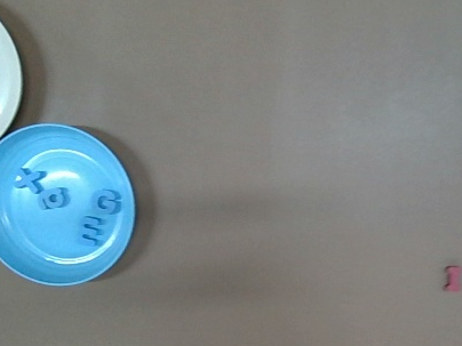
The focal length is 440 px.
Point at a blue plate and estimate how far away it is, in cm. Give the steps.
Position in the image: (55, 200)
Edge pixels: (54, 125), (54, 284)
Apparent span = 284 - 125 = 159 px
Real span ≈ 19.8 cm
Distance from the camera = focal length × real span / apparent span = 440 × 19.8 / 159 = 54.8 cm
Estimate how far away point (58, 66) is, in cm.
53.9
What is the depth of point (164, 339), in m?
0.578
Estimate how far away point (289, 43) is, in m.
0.526
